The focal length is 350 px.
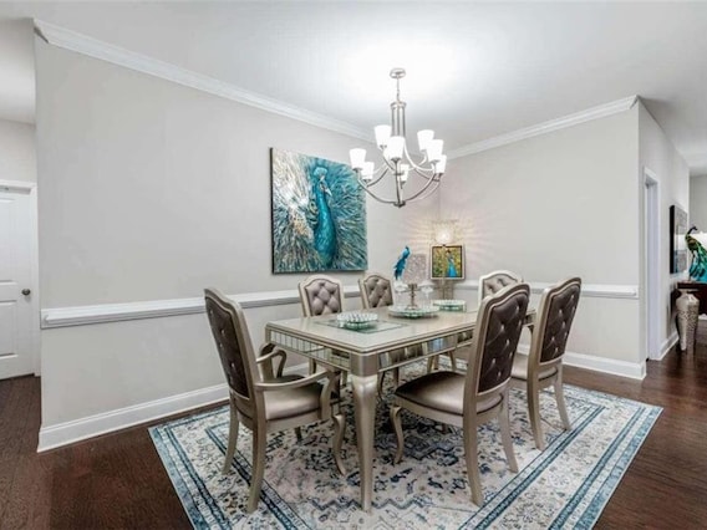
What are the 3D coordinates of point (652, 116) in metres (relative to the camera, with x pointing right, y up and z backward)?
(3.23, 1.60, -3.74)

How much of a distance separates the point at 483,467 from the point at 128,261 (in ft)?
8.93

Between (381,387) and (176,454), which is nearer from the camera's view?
(176,454)

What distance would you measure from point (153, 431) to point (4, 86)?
312 centimetres

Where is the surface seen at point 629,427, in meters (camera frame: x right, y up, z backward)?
(1.89, -1.11, -2.38)

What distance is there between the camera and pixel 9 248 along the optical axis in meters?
3.66

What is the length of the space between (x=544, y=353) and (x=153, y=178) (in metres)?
3.02

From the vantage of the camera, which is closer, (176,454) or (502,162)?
(176,454)

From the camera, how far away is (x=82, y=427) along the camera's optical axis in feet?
7.79

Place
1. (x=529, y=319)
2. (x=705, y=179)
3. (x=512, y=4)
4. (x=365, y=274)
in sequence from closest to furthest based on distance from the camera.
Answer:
(x=512, y=4) → (x=529, y=319) → (x=365, y=274) → (x=705, y=179)

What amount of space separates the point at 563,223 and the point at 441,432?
2.77m

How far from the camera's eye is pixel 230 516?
1614mm

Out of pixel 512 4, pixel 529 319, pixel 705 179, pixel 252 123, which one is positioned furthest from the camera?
pixel 705 179

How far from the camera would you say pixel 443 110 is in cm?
354

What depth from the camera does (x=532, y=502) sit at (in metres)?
1.68

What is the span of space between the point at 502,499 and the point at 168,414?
2377mm

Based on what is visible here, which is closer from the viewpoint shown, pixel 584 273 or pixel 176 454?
pixel 176 454

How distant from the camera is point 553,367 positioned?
227cm

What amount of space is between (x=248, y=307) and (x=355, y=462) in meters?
1.68

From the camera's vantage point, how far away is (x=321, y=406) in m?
1.82

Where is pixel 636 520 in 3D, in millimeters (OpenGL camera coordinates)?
(1268, -1145, -1555)

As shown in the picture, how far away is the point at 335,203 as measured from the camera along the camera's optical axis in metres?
3.77

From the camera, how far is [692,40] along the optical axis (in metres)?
2.42
